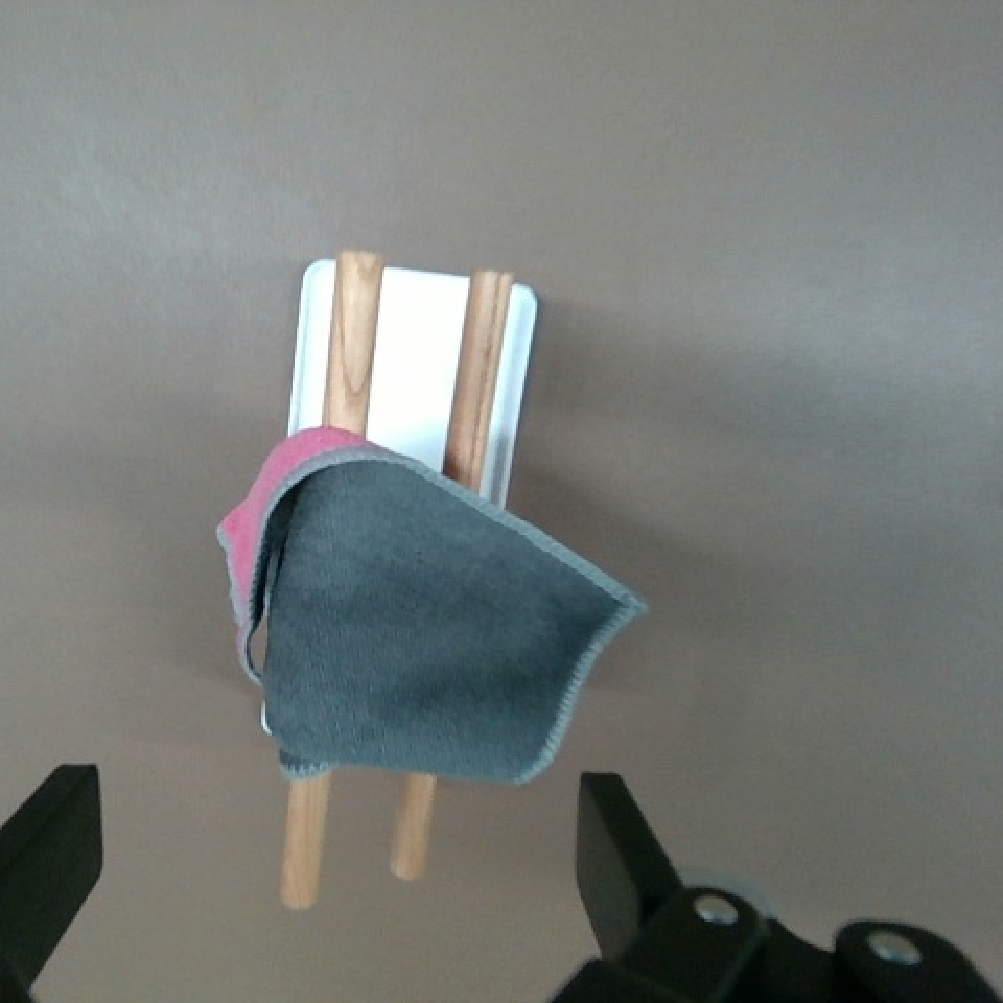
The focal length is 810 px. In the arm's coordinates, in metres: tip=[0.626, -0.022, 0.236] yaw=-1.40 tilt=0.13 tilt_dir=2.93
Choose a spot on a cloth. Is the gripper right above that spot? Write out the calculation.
Cloth: at (439, 632)
Where the gripper would land: (378, 627)
Gap right in the image: about 0.021 m
Gap up in the image: about -0.004 m
Image right, in the arm's axes = (cos(yaw), sin(yaw)) = (cos(-1.40), sin(-1.40)) = (0.170, -0.985)
Image up, in the arm's axes = (-sin(yaw), cos(yaw)) = (0.985, 0.170)
Move = gap right * image right + gap up * image up = 0.021 * (0.170, -0.985) + (-0.004) * (0.985, 0.170) = (0.000, -0.021) m
New position = tip + move = (0.626, -0.022) + (0.000, -0.021) = (0.626, -0.043) m
Distance to move = sqrt(0.000^2 + (-0.021)^2) = 0.021 m
Lined up (within 0.02 m)? 0.021 >= 0.02, so no
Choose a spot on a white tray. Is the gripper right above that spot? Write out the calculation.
White tray: at (421, 314)
Where the gripper would land: (378, 627)
Gap right in the image: about 0.015 m
Gap up in the image: about 0.104 m
Image right, in the arm's axes = (cos(yaw), sin(yaw)) = (cos(-1.40), sin(-1.40)) = (0.170, -0.985)
Image up, in the arm's axes = (-sin(yaw), cos(yaw)) = (0.985, 0.170)
Move = gap right * image right + gap up * image up = 0.015 * (0.170, -0.985) + 0.104 * (0.985, 0.170) = (0.105, 0.003) m
New position = tip + move = (0.626, -0.022) + (0.105, 0.003) = (0.731, -0.019) m
Distance to move = sqrt(0.105^2 + 0.003^2) = 0.105 m
Lined up (within 0.02 m)? 0.105 >= 0.02, so no
